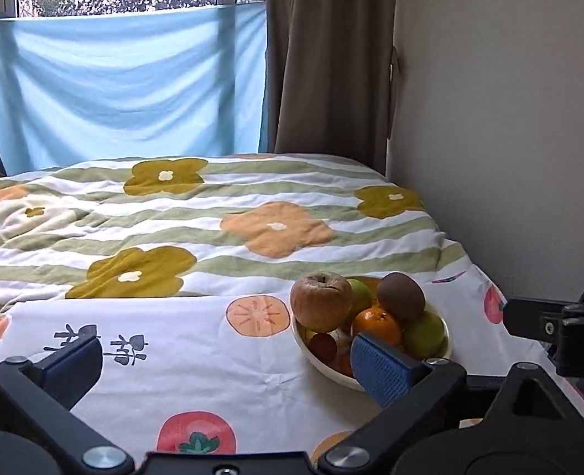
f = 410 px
(1) Compute the norm of the vector from the surface at 259,203 to the persimmon-print cloth @ 178,376. I need it in mm.
Solution: 808 mm
(2) How far does the surface at 537,55 lie from the point of view of this shot? I need it in mm.
Solution: 847 mm
(3) camera to the persimmon-print cloth @ 178,376 longer than camera to the surface at 229,216?
Solution: no
(4) Compute the depth of the white fruit bowl @ 325,368 in camera coordinates. I need it in mm.
Solution: 406 mm
(5) In this picture, how far from the camera is the surface at 47,65? I need it in mm.
Solution: 1350 mm
(6) I want to know how far the surface at 253,35 is from the camera. I need it in mm.
Solution: 1557 mm
